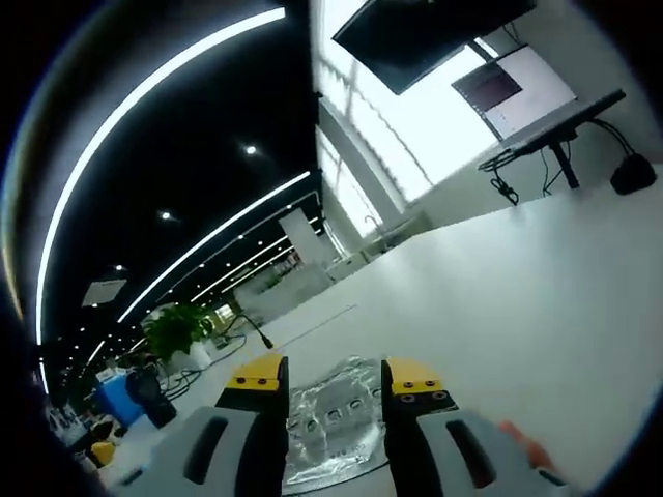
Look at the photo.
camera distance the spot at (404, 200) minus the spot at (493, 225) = 5.7 feet
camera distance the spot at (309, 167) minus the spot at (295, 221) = -4.8 feet
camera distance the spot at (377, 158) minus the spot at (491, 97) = 5.8 feet
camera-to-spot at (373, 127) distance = 5.8 feet
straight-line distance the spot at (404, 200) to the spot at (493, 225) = 6.0 feet
